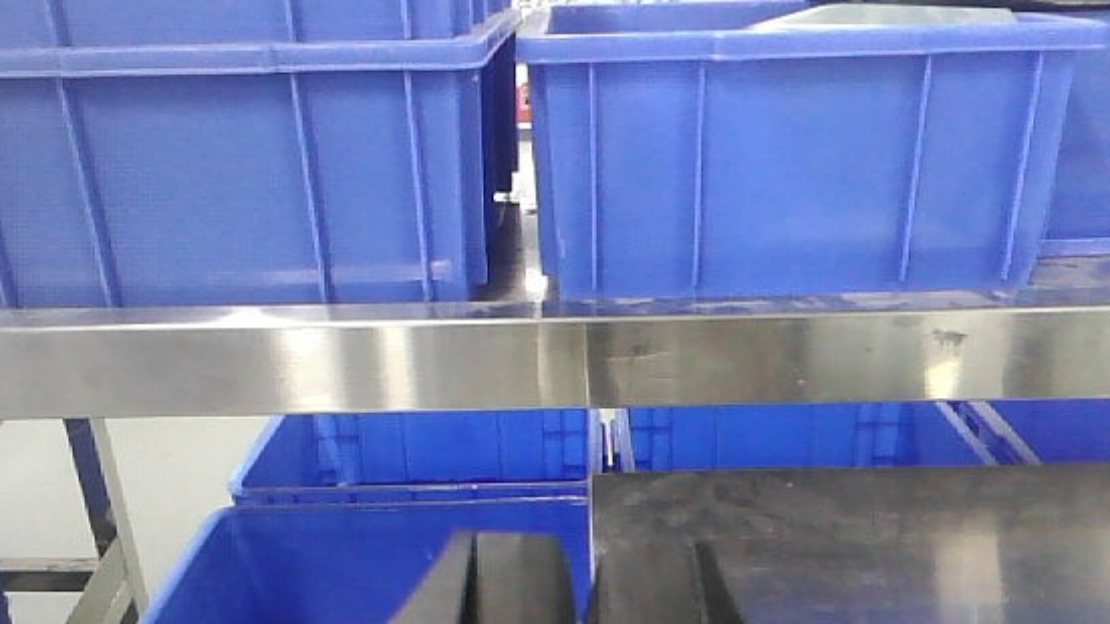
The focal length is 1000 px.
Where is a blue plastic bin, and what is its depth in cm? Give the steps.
Pixel: (722, 160)
Edge pixels: (537, 154), (1058, 142)
Apparent size = sqrt((1058 - 537)^2 + (154 - 142)^2) = 521 px
Real size ≈ 32.1 cm
Depth = focal length * real size / apparent size = 1000 * 32.1 / 521 = 61.6 cm
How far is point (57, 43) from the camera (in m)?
0.579
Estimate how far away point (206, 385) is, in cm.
60.9
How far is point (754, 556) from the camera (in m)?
0.539
